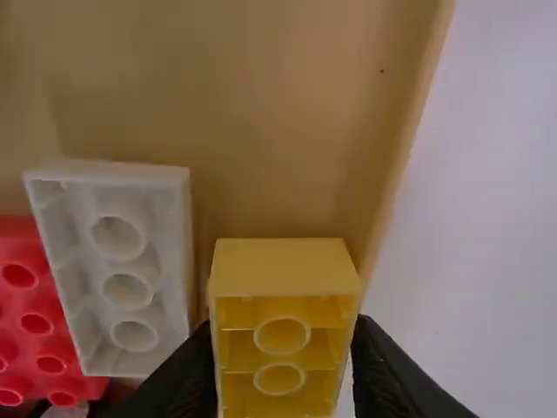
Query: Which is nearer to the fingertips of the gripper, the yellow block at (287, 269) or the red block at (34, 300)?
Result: The yellow block
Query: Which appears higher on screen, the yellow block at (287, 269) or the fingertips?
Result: The yellow block at (287, 269)
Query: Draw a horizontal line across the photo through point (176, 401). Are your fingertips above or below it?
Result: Above
